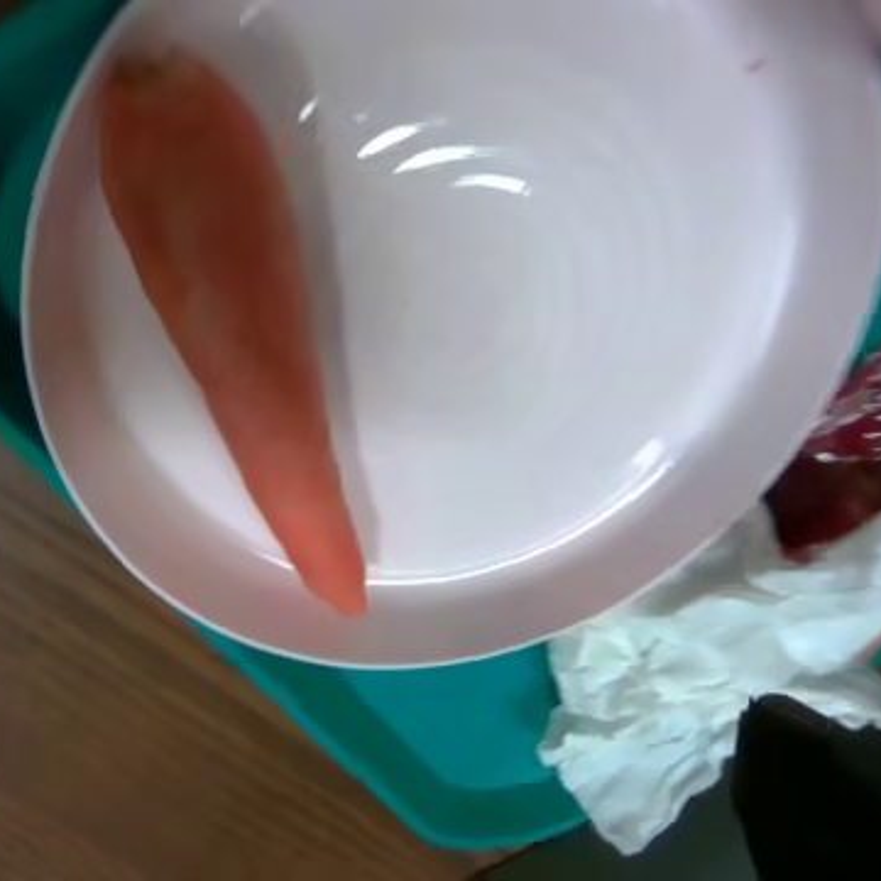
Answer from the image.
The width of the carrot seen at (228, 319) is 2.7 cm.
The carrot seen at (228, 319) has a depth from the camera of 14.5 cm.
